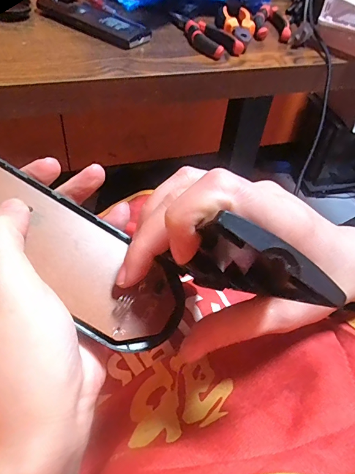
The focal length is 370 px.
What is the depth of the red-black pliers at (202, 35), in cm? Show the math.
Edges: (169, 14), (244, 52)
Actual span parallel to the image plane: about 12.2 cm
Apparent span = sqrt((244 - 169)^2 + (52 - 14)^2) = 84 px
Distance from the camera = focal length * actual span / apparent span = 370 * 12.2 / 84 = 53.7 cm
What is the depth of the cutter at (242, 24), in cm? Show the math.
Edges: (223, 25), (255, 25)
Actual span parallel to the image plane: about 4.8 cm
Apparent span = 255 - 223 = 32 px
Distance from the camera = focal length * actual span / apparent span = 370 * 4.8 / 32 = 55.5 cm
